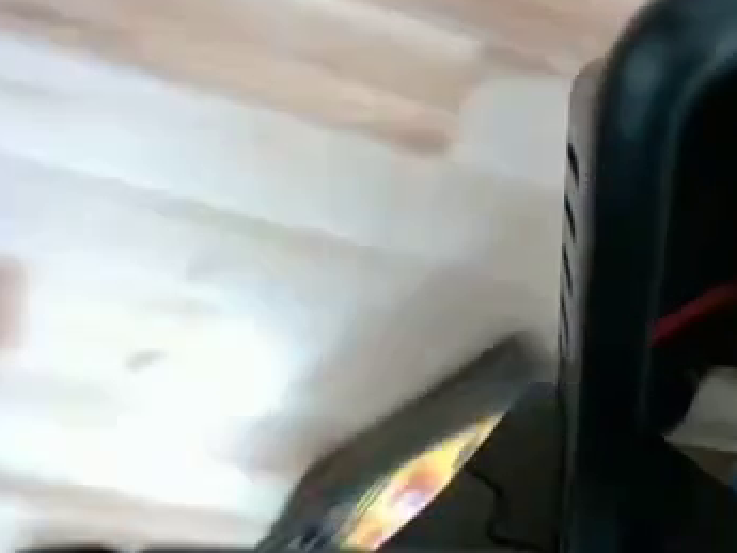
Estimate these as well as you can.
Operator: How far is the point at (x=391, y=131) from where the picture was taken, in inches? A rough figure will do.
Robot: 10 inches.
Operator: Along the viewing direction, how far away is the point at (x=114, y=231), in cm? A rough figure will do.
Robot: It's 28 centimetres away.
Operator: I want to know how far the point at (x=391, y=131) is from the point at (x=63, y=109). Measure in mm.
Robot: Close to 111 millimetres.
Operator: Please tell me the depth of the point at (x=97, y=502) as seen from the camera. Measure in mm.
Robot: Depth: 358 millimetres.
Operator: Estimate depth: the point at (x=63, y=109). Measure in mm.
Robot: It's about 257 millimetres away.
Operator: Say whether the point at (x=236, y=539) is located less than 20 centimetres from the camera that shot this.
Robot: Nope
